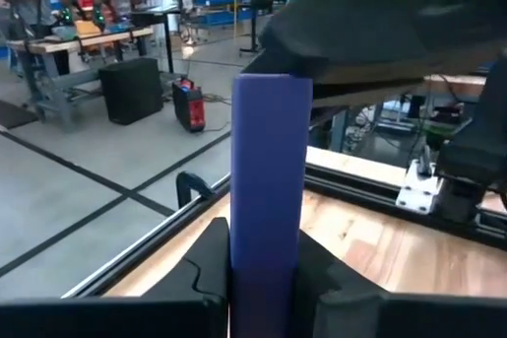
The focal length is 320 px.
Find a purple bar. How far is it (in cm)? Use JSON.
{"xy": [272, 101], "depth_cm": 6.5}
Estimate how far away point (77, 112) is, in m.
3.962
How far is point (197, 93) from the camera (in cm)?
311.9
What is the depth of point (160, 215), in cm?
209.0
